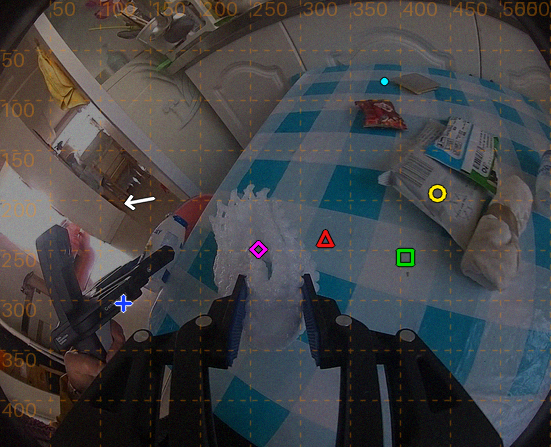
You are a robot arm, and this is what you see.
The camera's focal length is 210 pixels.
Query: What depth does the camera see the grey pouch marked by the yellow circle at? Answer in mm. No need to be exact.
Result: about 124 mm
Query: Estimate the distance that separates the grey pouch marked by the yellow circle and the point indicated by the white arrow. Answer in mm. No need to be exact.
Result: about 2925 mm
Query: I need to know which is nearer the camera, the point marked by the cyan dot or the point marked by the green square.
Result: the point marked by the green square
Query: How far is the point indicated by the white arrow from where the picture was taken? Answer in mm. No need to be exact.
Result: about 2201 mm
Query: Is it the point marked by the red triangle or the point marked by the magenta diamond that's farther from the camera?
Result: the point marked by the red triangle
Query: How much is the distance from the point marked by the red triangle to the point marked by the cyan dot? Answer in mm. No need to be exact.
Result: about 301 mm
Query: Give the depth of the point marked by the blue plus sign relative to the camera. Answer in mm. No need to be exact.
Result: about 140 mm
